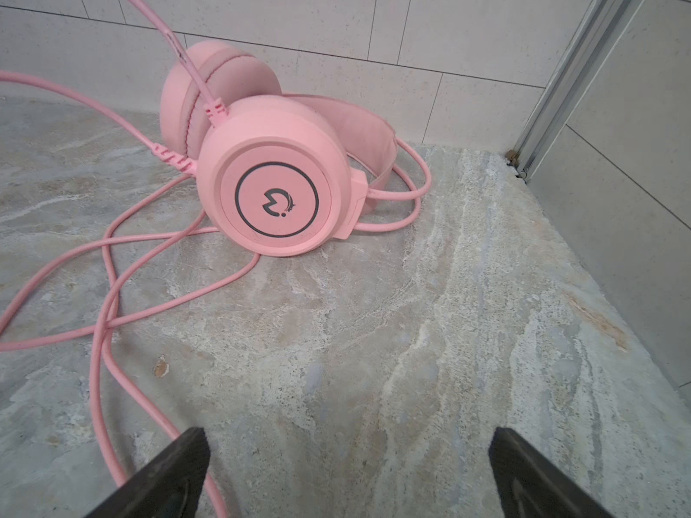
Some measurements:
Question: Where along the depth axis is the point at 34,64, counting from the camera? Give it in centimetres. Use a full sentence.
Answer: The range from the camera to the point at 34,64 is 35.8 cm.

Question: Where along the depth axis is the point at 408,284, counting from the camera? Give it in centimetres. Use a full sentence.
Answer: The range from the camera to the point at 408,284 is 23.1 cm.

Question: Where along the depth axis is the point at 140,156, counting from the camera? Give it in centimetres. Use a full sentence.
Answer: The range from the camera to the point at 140,156 is 29.9 cm.

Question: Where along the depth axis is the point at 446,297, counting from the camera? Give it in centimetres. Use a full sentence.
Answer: The range from the camera to the point at 446,297 is 22.7 cm.

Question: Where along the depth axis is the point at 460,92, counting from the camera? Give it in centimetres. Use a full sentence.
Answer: The range from the camera to the point at 460,92 is 40.1 cm.

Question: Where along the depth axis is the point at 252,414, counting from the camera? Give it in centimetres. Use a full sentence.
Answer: The range from the camera to the point at 252,414 is 15.3 cm.

